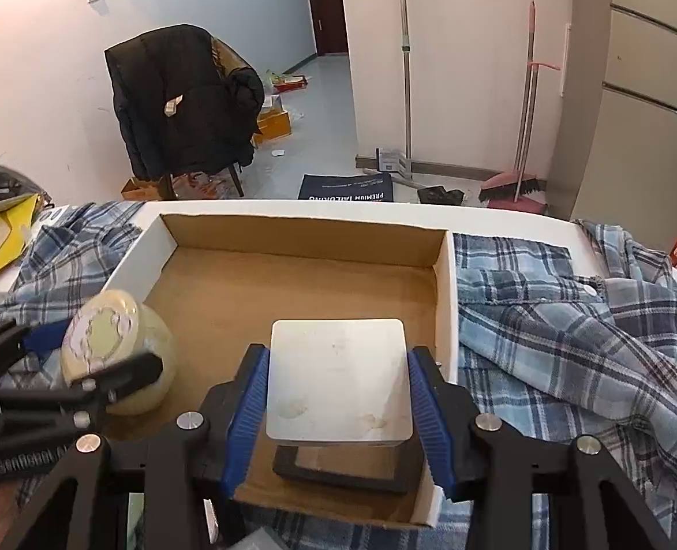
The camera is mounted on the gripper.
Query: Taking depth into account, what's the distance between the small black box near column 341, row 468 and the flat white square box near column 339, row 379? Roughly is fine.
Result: The distance of the small black box near column 341, row 468 from the flat white square box near column 339, row 379 is about 81 mm.
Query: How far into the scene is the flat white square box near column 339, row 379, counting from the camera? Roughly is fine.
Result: The flat white square box near column 339, row 379 appears at a camera distance of 123 mm.
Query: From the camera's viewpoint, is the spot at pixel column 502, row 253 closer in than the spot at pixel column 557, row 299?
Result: No
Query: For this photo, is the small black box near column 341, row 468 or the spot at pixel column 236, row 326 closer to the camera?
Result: Comparing how far the small black box near column 341, row 468 and the spot at pixel column 236, row 326 are from the camera, the nearer is the small black box near column 341, row 468.
